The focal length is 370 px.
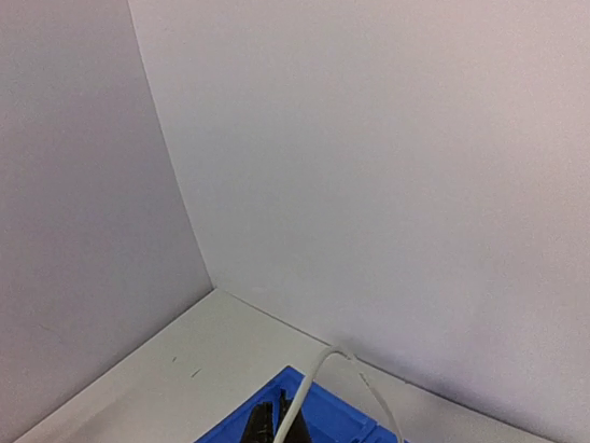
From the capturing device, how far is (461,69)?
0.944 feet

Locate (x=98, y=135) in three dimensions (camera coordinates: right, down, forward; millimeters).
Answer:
(-333, -149, 559)

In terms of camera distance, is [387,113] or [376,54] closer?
[376,54]

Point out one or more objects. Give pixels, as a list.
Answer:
- white cable (296,403)

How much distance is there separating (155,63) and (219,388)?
1.878ft

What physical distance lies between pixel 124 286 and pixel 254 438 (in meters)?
0.673

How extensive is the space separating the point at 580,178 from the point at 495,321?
0.202 meters

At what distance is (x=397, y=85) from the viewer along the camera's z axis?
336 millimetres

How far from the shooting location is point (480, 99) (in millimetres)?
290

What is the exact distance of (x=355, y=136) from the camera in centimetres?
39.9

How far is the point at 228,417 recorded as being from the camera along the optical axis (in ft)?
1.374

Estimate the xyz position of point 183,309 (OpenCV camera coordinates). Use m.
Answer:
(-0.249, 0.198, 0.789)

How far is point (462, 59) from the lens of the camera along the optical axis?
283 millimetres

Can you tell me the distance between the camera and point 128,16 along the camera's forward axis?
1.772ft

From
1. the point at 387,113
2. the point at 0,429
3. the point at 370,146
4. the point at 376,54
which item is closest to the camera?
the point at 376,54

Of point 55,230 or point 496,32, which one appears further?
point 55,230

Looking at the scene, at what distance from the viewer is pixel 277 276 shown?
63.9 centimetres

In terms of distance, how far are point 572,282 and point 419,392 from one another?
0.313 metres
